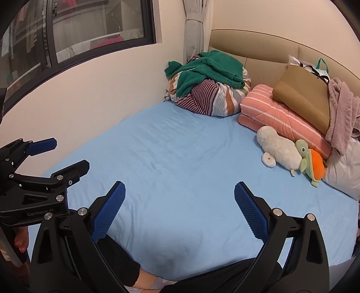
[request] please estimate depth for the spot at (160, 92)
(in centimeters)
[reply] Depth: 106.1 cm.
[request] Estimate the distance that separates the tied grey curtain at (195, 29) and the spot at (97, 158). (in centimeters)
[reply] Just about 116.2 cm.
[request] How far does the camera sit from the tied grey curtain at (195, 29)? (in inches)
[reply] About 32.6 in.
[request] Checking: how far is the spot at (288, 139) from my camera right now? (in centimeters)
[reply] Roughly 51.8 cm.
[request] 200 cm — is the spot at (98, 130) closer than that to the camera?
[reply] yes
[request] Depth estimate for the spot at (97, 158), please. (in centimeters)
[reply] 64.8 cm.
